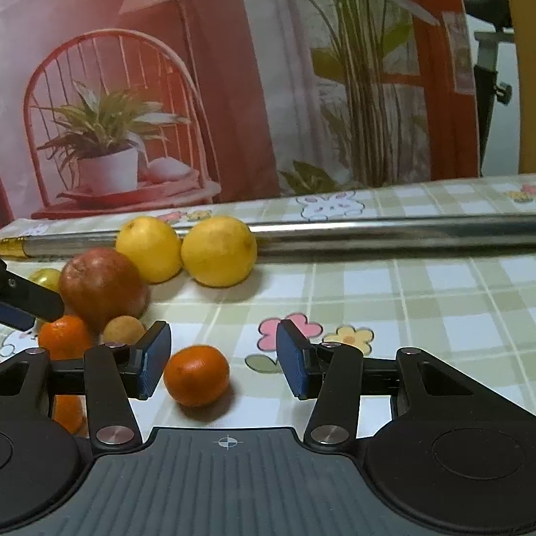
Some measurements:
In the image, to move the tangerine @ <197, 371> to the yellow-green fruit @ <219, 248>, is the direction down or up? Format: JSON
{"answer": "up"}
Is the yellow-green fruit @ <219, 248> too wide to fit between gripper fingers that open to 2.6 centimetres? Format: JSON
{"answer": true}
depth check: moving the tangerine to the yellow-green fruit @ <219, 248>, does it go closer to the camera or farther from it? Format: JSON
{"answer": "farther"}
